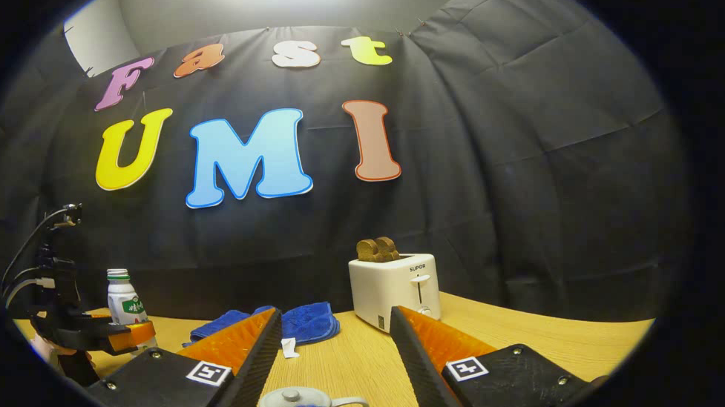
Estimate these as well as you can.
Depth to point column 138, row 239, please. I need it in metres. Just the number. 0.331
Depth to point column 425, row 194, please. I need it in metres. Just the number. 0.577
Depth to point column 234, row 192, please. I need it in metres. Just the number. 0.416
Depth to point column 386, row 123, please. I need it in metres. Just the number. 0.610
Depth to point column 467, row 99, please. I need it in metres. Just the number. 0.560
Depth to point column 241, row 251, please. I need it in metres. Just the number. 0.400
